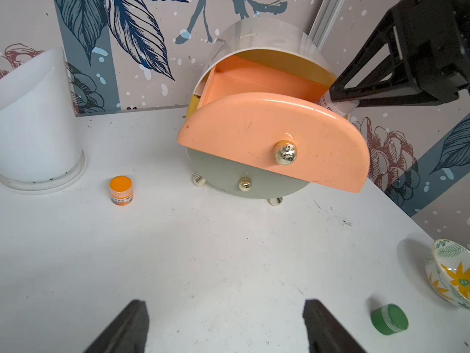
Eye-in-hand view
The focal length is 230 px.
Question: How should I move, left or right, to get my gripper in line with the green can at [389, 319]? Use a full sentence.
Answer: With the gripper as reference, the green can at [389, 319] sits to the right.

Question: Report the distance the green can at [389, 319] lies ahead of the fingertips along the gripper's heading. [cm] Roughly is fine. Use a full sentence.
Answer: The approach depth from the fingertips to the green can at [389, 319] is about 14 cm.

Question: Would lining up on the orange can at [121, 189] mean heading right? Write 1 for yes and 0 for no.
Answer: 0

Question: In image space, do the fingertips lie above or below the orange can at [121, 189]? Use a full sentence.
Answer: In the photo, the fingertips are below the orange can at [121, 189].

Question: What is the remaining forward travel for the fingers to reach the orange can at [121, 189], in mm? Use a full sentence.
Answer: The forward offset of the orange can at [121, 189] from the gripper's fingertips along the gripper's pointing direction is 246 mm.

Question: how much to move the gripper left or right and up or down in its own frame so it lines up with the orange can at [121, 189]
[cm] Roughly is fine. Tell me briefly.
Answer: Go 16 cm left and 8 cm down.

